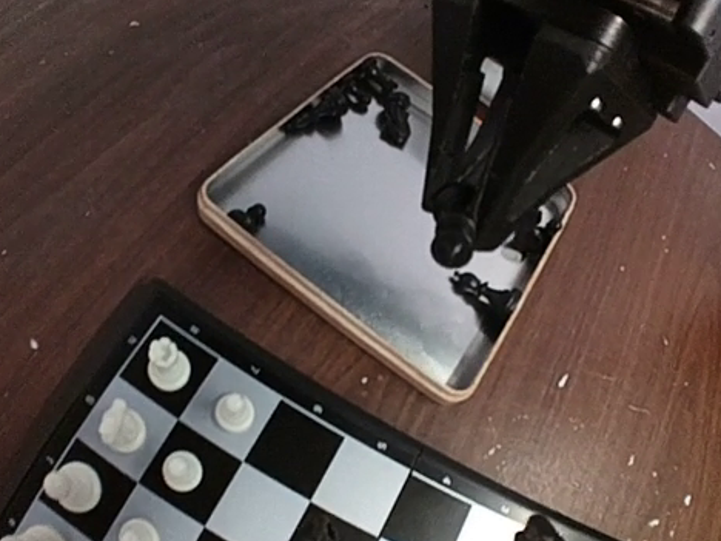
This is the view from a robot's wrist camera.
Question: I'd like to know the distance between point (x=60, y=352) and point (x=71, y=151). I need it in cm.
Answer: 11.5 cm

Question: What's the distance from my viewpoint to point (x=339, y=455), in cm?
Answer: 20.9 cm

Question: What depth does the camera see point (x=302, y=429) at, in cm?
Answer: 21.0 cm

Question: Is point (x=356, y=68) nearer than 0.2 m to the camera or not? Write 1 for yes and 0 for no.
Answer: 0

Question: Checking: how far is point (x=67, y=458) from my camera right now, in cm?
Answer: 17.9 cm

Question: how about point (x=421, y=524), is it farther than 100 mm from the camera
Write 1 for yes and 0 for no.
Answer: 1

